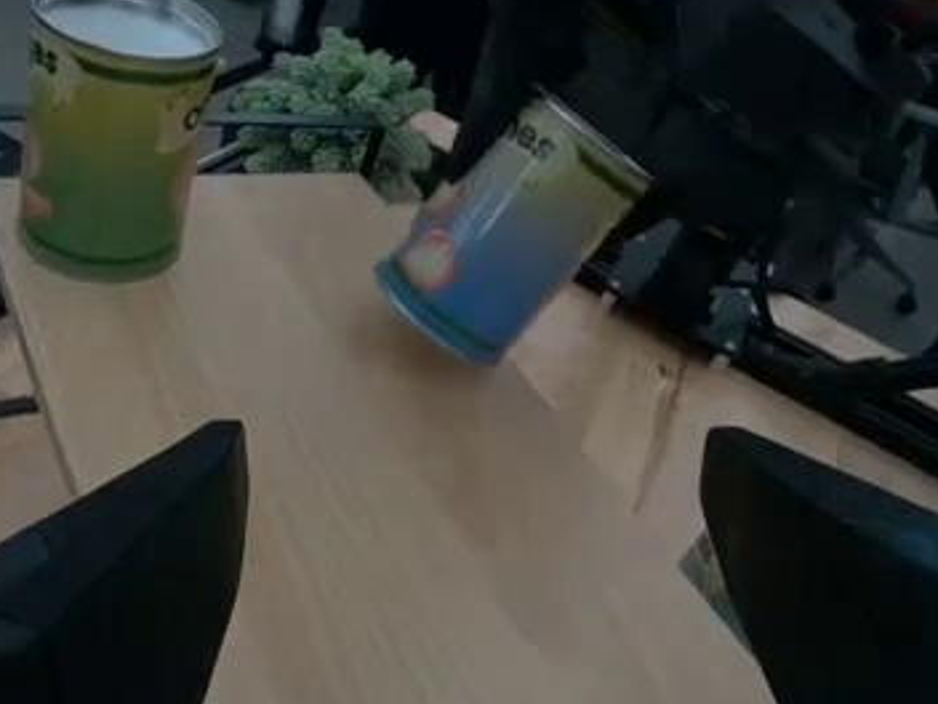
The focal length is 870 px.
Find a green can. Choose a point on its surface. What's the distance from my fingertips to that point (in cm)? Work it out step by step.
Where the fingertips would meet: at (496, 474), depth: about 11.0 cm
Green can: at (113, 124), depth: about 31.1 cm
Ahead = object depth - fingertip depth = 31.1 - 11.0 = 20.1 cm
Right of the fingertips: about -12.0 cm
Down from the fingertips: about -9.1 cm
Total distance = sqrt(ahead^2 + right^2 + down^2) = sqrt(20.1^2 + (-12.0)^2 + (-9.1)^2) = 25.1 cm
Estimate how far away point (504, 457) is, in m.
0.349
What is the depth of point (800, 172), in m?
0.302
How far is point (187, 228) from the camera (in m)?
0.394
